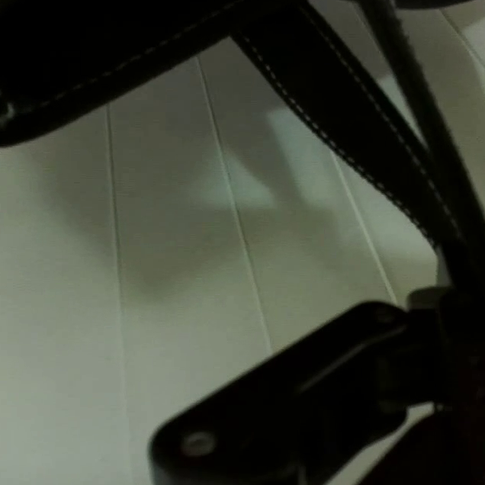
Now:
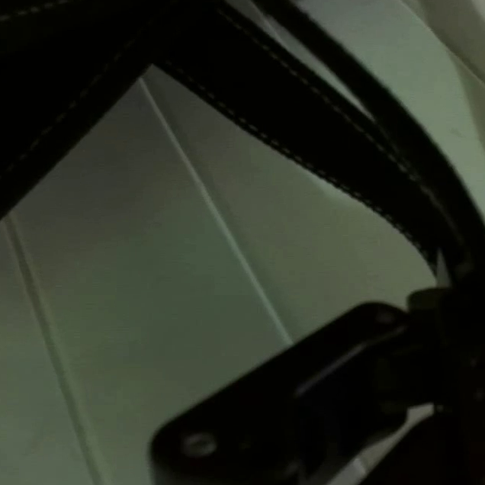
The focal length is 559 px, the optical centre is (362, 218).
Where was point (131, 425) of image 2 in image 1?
[254, 179]
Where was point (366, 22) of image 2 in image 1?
[420, 29]
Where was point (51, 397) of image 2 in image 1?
[220, 163]
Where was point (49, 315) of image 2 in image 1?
[223, 132]
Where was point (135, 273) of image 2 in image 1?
[267, 123]
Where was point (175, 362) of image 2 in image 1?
[278, 160]
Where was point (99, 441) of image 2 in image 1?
[238, 181]
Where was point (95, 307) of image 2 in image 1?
[245, 133]
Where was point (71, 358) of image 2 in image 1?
[231, 150]
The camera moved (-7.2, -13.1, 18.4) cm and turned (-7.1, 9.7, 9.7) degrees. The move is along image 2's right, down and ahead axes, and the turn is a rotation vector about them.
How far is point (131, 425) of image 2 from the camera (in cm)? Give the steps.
Match in image 1: (254, 179)
Lens distortion: small
Corrected for the turn = (254, 179) rotated by (7.1, -9.7, -9.7) degrees = (138, 133)
Shift in y = 133 - 425 = -292 px
Pixels from centre = 133 - 218 = -85 px
Depth = (focal length * move down - pixels from centre * move ahead) / shift = (559 * (-13.1) - (-85) * 18.4) / (-292) = (-7322.9 - (-1564)) / (-292) = -5758.9 / (-292) = 19.7 cm
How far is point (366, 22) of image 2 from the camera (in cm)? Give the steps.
Match in image 1: (420, 29)
Lens distortion: small
Corrected for the turn = (420, 29) rotated by (7.1, -9.7, -9.7) degrees = (285, -52)
Shift in x = 285 - 366 = -81 px
Pixels from centre = 285 - 362 = -77 px
Depth = (focal length * move right - pixels from centre * move ahead) / shift = (559 * (-7.2) - (-77) * 18.4) / (-81) = (-4024.8 - (-1416.8)) / (-81) = -2608 / (-81) = 32.2 cm
